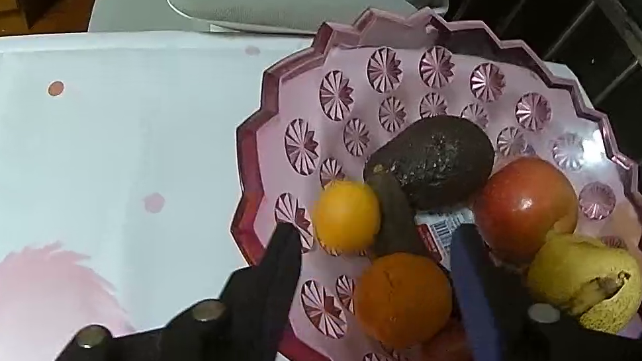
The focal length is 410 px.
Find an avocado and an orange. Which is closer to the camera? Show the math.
Avocado: pixel (440, 159), depth ≈ 22.6 cm
Orange: pixel (345, 213), depth ≈ 18.5 cm
Depths: 18.5 < 22.6
Closer: orange
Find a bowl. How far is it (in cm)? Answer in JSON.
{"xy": [345, 94], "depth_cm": 24.2}
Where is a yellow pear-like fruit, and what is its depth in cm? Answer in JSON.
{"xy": [595, 282], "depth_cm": 16.2}
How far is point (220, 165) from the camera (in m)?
0.234
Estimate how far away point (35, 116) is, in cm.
19.9
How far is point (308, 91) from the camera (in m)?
0.216
